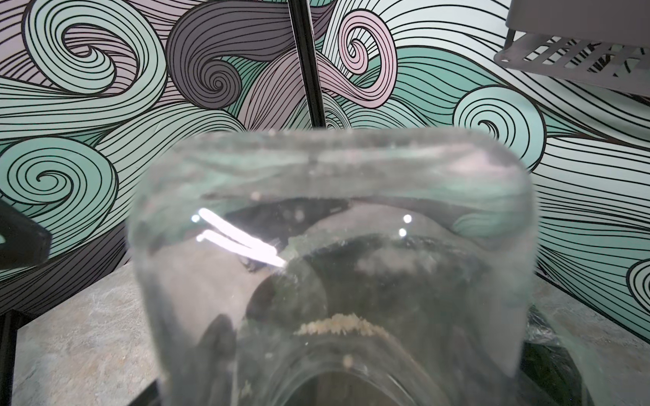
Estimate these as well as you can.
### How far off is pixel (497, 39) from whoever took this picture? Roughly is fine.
~325 mm

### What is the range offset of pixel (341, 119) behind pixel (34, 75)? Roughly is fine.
~267 mm

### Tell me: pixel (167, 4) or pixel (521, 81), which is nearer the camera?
pixel (521, 81)

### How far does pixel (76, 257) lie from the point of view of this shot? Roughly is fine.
~542 mm

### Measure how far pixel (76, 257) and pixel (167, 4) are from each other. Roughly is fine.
~485 mm

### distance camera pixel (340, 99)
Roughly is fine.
~628 mm

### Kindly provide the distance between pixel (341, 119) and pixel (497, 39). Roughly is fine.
~385 mm

